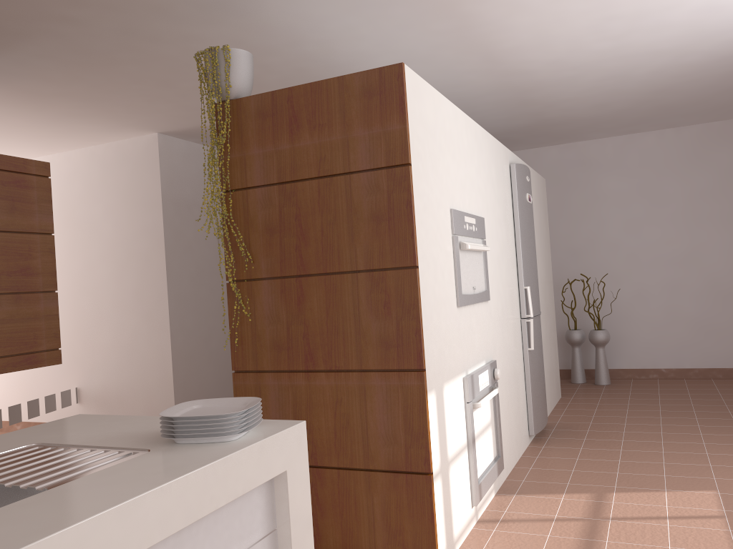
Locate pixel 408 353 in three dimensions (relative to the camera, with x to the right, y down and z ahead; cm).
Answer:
(16, 31, 247)

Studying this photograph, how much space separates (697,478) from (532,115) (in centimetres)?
323

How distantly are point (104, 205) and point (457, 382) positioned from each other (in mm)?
3845

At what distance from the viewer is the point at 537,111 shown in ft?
17.5

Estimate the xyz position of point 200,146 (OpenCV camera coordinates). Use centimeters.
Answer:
(-148, -114, 565)

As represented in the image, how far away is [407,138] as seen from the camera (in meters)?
2.46

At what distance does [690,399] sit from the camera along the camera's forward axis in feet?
17.5

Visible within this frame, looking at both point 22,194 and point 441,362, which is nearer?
point 441,362

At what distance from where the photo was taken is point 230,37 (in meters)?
3.35

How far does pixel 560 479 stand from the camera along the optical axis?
3.50 metres

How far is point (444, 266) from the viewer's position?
2778 millimetres

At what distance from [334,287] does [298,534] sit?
3.83ft

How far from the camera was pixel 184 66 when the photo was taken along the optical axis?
372 cm

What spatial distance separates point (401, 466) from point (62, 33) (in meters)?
2.65

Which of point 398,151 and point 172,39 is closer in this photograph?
point 398,151

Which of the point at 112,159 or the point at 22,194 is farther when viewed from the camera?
the point at 112,159

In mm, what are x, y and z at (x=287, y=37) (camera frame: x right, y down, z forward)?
(-424, -1272, 3403)

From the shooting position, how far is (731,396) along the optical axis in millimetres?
5328

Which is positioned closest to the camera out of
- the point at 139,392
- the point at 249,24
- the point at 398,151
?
the point at 398,151

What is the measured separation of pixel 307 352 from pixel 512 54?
2.38 metres

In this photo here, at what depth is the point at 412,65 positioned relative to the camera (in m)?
3.97

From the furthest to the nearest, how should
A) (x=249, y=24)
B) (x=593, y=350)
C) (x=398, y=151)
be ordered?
(x=593, y=350), (x=249, y=24), (x=398, y=151)

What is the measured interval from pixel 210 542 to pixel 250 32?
2693mm
